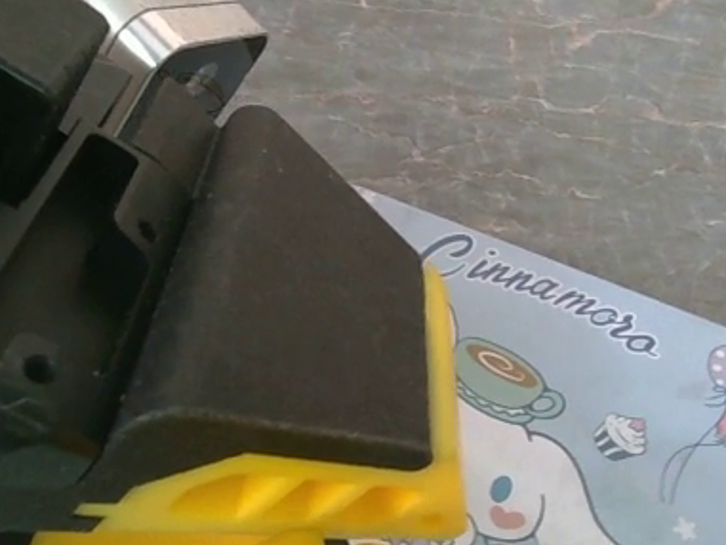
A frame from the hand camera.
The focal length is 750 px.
Tell me the distance between the camera and pixel (105, 128).
1: 0.049 meters
2: 0.098 meters
Answer:
2
What is the depth value of pixel (610, 273)?
1: 0.098 meters
2: 0.149 meters
3: 0.226 meters
4: 0.345 meters
Answer:
4
the depth at pixel (292, 216)?
1: 0.254 meters
2: 0.096 meters
3: 0.413 meters
4: 0.156 meters
Answer:
2
what depth is pixel (343, 16) at
1: 0.714 meters
2: 0.474 meters
Answer:
2
Give the depth of pixel (620, 92) relative to the camera.
1: 0.902 meters
2: 1.946 meters
3: 0.419 meters
Answer:
3
Tell me how far into the scene pixel (94, 223) sits, measured from the camera.
1: 0.137 meters
2: 0.089 meters
Answer:
2
Find the distance between pixel (524, 262) and the camera.
1: 0.100 meters
2: 0.256 meters
3: 0.160 meters
Answer:
2
